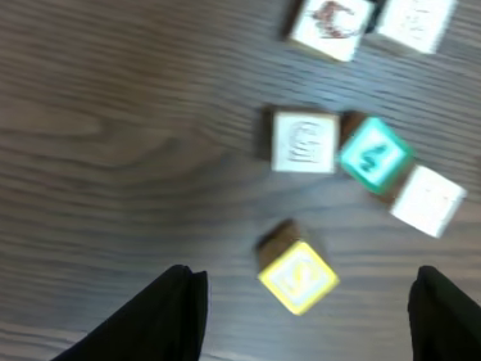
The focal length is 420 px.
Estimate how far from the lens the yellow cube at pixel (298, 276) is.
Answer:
8.4 inches.
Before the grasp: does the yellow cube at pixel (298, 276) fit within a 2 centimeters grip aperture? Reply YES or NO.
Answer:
NO.
